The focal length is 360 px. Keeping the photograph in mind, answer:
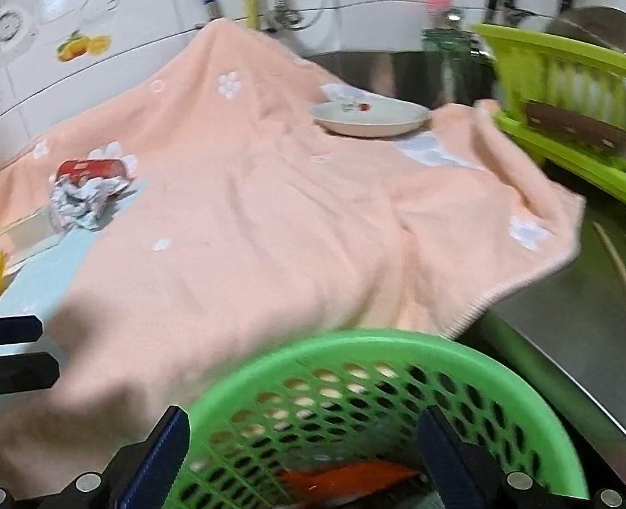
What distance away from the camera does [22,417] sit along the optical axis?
17.6 cm

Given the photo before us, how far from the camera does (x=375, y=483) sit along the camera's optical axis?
0.25 metres

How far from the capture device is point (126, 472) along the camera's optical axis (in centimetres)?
6.6

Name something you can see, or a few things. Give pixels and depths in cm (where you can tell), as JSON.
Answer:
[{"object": "steel counter", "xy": [563, 358], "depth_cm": 17.3}, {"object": "small plate", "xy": [368, 117]}, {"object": "orange wrapper", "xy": [349, 477], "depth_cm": 26.1}, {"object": "green basket", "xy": [358, 339], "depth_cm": 24.5}]

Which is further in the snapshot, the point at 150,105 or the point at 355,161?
the point at 150,105

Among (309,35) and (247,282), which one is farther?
(309,35)

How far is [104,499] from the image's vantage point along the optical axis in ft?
0.18

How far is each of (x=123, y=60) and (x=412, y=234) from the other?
589 millimetres

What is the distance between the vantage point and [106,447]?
0.658 feet

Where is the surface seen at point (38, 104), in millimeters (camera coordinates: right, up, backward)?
(-477, 298, -459)

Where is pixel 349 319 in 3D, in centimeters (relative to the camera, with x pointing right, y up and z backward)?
(2.6, -4.6, -25.3)

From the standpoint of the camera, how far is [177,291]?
260 millimetres

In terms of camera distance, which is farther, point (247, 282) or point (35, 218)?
point (35, 218)

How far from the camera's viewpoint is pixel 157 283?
0.27 metres

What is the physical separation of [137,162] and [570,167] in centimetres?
62.4

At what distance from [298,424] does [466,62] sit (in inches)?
24.26

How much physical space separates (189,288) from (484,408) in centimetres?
23.5

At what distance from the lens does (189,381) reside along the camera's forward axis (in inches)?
8.46
